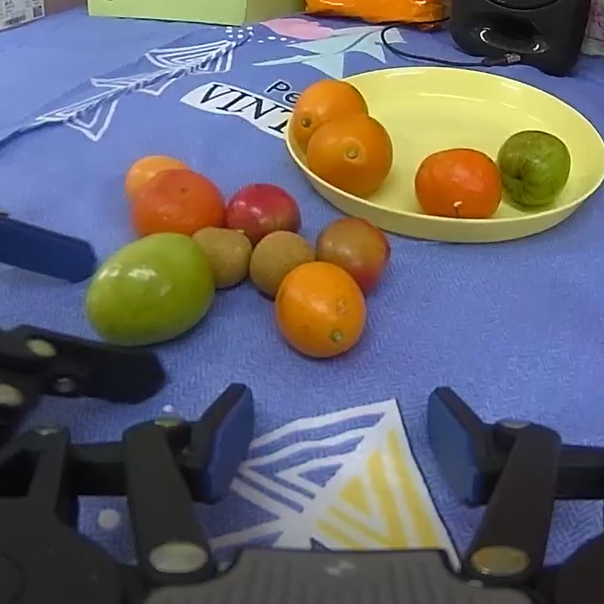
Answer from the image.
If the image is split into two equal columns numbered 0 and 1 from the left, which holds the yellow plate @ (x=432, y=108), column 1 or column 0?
column 1

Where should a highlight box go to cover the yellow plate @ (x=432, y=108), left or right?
right

